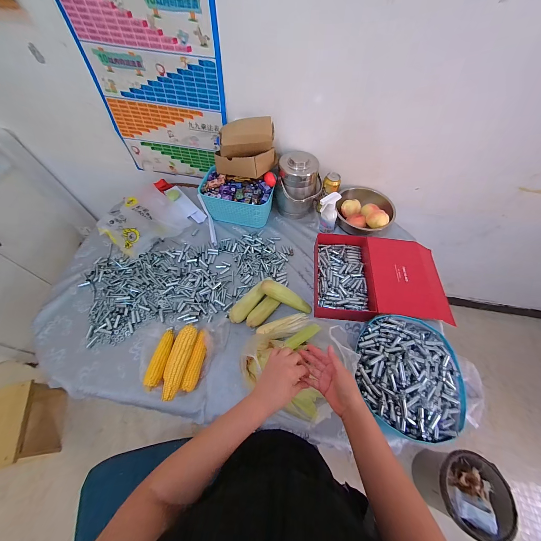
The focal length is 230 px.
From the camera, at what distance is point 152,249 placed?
0.880m

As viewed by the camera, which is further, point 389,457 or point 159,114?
point 159,114

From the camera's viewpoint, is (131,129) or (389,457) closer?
(389,457)

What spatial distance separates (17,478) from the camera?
103.5 centimetres

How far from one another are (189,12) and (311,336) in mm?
935

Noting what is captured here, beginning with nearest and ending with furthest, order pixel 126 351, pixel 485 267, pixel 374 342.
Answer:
1. pixel 374 342
2. pixel 126 351
3. pixel 485 267

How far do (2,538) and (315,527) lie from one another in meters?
1.493

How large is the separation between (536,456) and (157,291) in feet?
7.275

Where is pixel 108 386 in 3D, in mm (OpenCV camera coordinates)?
(-458, 328, 653)

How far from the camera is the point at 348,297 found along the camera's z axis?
0.740 m

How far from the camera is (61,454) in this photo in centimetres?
111.4

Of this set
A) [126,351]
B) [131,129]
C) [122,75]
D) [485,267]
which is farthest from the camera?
[485,267]

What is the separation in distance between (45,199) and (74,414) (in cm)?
115.5

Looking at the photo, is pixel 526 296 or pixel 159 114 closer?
pixel 159 114

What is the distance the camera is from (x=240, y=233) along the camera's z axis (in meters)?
0.932

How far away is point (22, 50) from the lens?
78.2 cm

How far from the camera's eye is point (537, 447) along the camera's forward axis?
1311 mm

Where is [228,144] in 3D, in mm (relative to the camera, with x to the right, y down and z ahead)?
(-134, -406, 746)

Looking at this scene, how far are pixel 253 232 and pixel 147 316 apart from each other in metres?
0.484

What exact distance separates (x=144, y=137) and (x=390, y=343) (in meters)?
1.162

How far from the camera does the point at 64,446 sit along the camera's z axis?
3.703ft

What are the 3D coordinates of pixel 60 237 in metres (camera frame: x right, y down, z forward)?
(-1.257, -0.196, 1.379)

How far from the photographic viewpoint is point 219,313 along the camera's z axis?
2.482 feet
